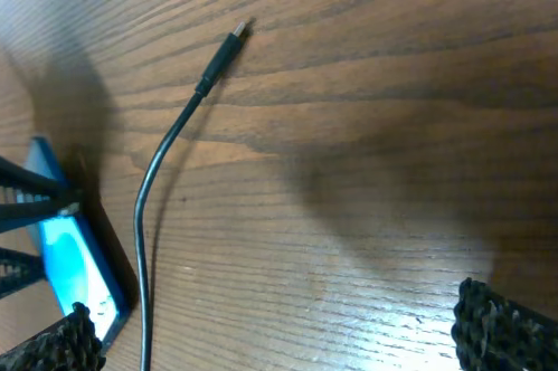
**Question:** What's the z-distance of the phone seen at (77, 263) from the camera (centimeters)?
**Answer:** 23.6 cm.

**Question:** Relative to the TCP, is the phone seen at (77, 263) off to the right?
**Answer:** No.

